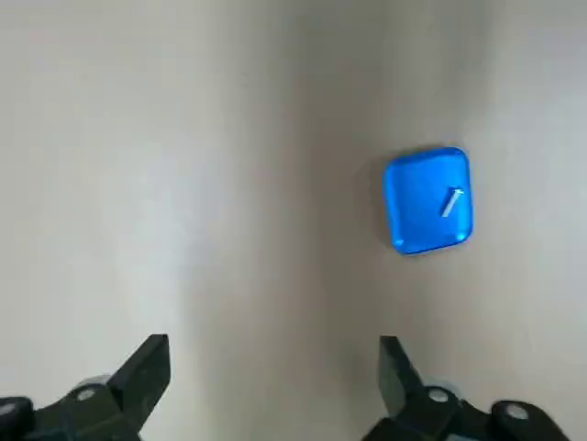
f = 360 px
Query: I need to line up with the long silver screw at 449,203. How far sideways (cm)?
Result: right 16.4
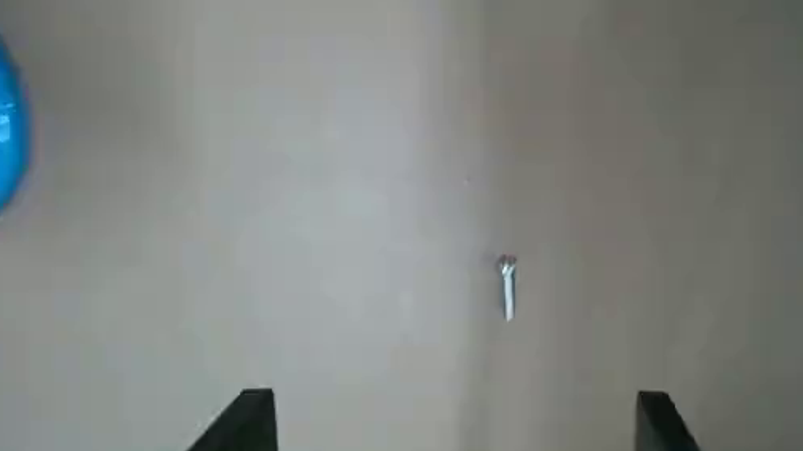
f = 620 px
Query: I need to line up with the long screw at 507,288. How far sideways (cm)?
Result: right 1.4
